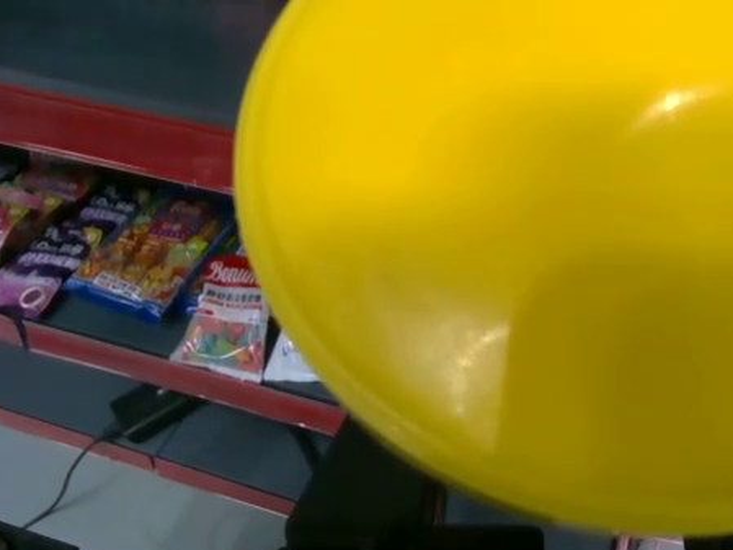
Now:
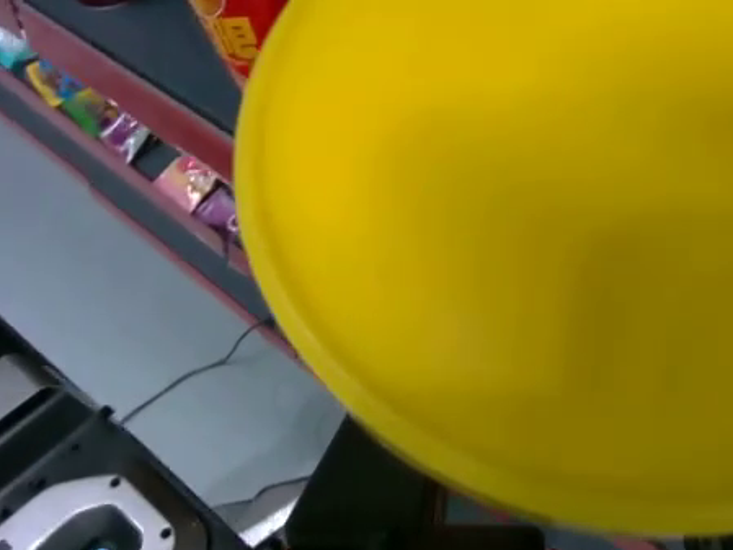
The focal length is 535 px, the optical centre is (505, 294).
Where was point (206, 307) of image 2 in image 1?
[19, 449]
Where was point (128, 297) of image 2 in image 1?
out of view
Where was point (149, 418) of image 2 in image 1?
out of view
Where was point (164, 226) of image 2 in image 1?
out of view
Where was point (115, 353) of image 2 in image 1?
out of view
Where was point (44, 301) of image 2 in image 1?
out of view
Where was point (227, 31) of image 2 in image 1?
out of view
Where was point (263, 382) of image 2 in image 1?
[116, 513]
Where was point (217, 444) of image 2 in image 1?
out of view
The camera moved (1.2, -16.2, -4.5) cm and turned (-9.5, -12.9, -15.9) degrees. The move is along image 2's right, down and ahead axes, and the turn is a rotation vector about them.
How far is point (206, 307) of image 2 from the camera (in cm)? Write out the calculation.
Match in image 1: (19, 449)
Lens distortion: small
With the camera's turn undone = (19, 449) rotated by (9.5, 12.9, 15.9) degrees = (200, 241)
Parallax in y = 241 - 307 = -66 px
Pixels from centre = 241 - 294 = -53 px
Depth = (focal length * move down - pixels from centre * move ahead) / parallax = (535 * (-16.2) - (-53) * (-4.5)) / (-66) = (-8667 - 238.5) / (-66) = -8905.5 / (-66) = 134.9 cm
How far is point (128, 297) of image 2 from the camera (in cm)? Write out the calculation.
Match in image 1: out of view, so can't triangulate
Estimated depth: about 136.2 cm
